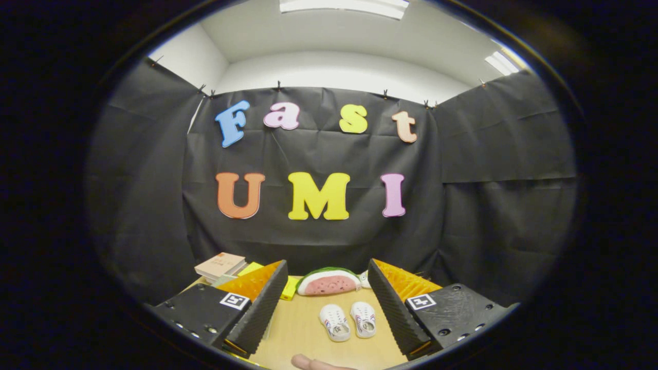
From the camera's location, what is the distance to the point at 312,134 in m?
0.919

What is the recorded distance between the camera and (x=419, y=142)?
0.985 metres

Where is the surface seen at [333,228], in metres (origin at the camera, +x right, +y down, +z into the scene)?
(0.000, 0.250, 0.887)

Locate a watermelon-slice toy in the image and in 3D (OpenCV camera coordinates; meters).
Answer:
[329,282], at (-0.020, 0.464, 0.603)

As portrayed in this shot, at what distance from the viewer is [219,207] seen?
0.801 m

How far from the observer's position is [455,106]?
0.782 metres

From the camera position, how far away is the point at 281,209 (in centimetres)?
86.2

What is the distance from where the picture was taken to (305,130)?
0.914 metres

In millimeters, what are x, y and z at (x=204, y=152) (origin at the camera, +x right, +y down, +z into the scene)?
(-837, -267, 804)

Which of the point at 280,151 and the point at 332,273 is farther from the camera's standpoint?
the point at 280,151

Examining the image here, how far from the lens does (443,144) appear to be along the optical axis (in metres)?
0.960

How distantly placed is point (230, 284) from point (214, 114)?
4.207ft

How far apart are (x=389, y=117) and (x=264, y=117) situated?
828 mm

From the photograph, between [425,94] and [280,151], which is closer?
[280,151]

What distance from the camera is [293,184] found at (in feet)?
2.892

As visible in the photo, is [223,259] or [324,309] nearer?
[324,309]

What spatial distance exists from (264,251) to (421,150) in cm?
121.9

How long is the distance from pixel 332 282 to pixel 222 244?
0.691 metres
